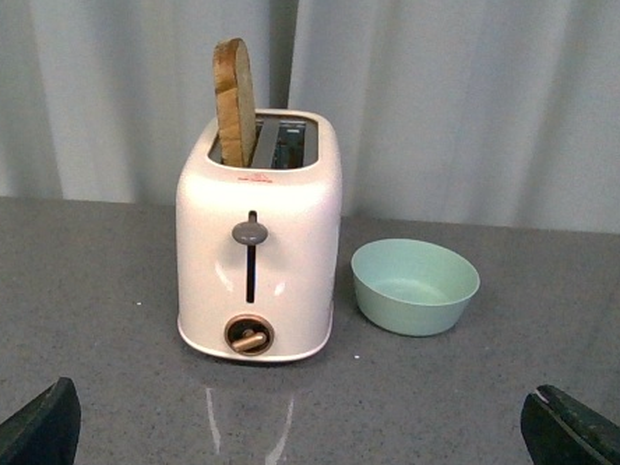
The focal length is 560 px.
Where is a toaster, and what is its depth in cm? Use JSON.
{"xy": [257, 226], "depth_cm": 38.0}
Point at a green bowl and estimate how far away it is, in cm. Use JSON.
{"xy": [416, 286], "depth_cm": 58.7}
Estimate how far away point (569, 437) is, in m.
0.087
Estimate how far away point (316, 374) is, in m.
0.470
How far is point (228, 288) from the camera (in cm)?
42.5
